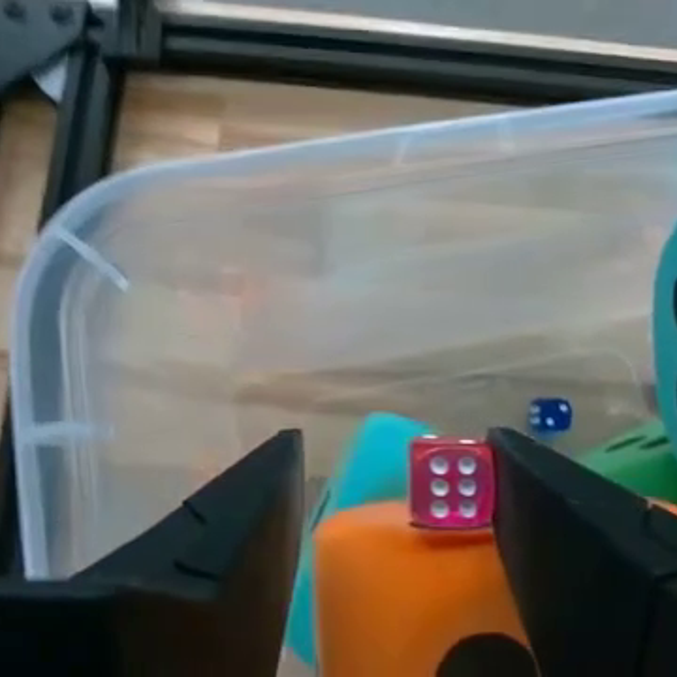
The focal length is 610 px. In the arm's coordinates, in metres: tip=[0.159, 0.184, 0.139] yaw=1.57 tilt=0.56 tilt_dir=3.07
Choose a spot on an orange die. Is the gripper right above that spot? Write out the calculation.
Orange die: at (416, 602)
Spot straight below the gripper: (400, 450)
Error right in the image ≈ 0.001 m
Error up in the image ≈ -0.025 m
Image right, in the arm's axes = (cos(yaw), sin(yaw)) = (cos(1.57), sin(1.57)) = (0.001, 1.000)
Image up, in the arm's axes = (-sin(yaw), cos(yaw)) = (-1.000, 0.001)
Move = error right × image right + error up × image up = 0.001 × (0.001, 1.000) + (-0.025) × (-1.000, 0.001) = (0.025, 0.001) m
New position = tip + move = (0.159, 0.184) + (0.025, 0.001) = (0.184, 0.185) m
Length of the move = √(0.025² + 0.001²) = 0.025 m
Lined up (within 0.02 m)? 0.025 ≥ 0.02, so no
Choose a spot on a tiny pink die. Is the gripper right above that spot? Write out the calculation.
Tiny pink die: at (452, 484)
Spot straight below the gripper: (400, 450)
Error right in the image ≈ 0.008 m
Error up in the image ≈ -0.006 m
Image right, in the arm's axes = (cos(yaw), sin(yaw)) = (cos(1.57), sin(1.57)) = (0.001, 1.000)
Image up, in the arm's axes = (-sin(yaw), cos(yaw)) = (-1.000, 0.001)
Move = error right × image right + error up × image up = 0.008 × (0.001, 1.000) + (-0.006) × (-1.000, 0.001) = (0.006, 0.008) m
New position = tip + move = (0.159, 0.184) + (0.006, 0.008) = (0.165, 0.192) m
Length of the move = √(0.006² + 0.008²) = 0.010 m
Lined up (within 0.02 m)? 0.010 < 0.02, so yes
